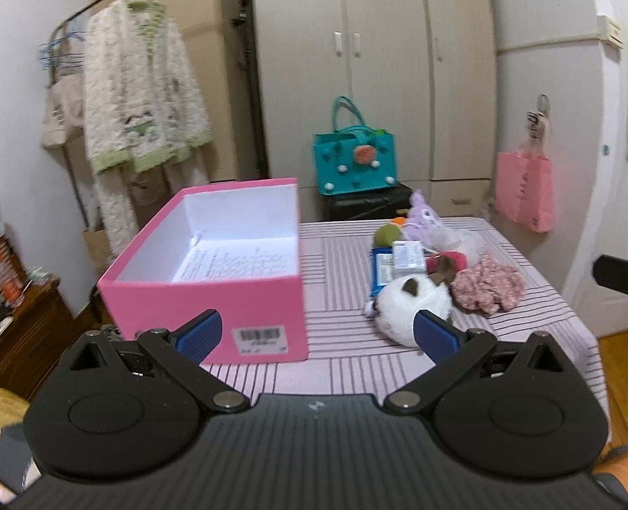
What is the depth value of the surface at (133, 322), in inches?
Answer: approximately 10.3 in
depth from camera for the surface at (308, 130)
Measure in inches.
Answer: approximately 42.4 in
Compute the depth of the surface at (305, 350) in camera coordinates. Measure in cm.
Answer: approximately 27.6 cm
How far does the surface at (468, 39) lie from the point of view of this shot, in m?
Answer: approximately 0.878 m
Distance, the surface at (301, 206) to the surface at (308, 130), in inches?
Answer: approximately 12.4 in
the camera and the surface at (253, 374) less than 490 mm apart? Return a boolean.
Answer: true
